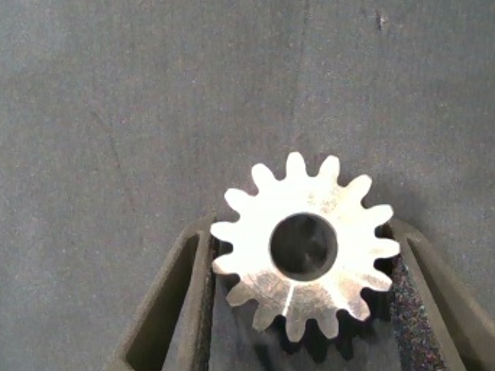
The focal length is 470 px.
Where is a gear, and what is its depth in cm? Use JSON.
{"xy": [309, 247], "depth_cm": 12.3}
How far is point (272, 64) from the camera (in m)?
0.128
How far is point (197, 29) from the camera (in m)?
0.129
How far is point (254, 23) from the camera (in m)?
0.128
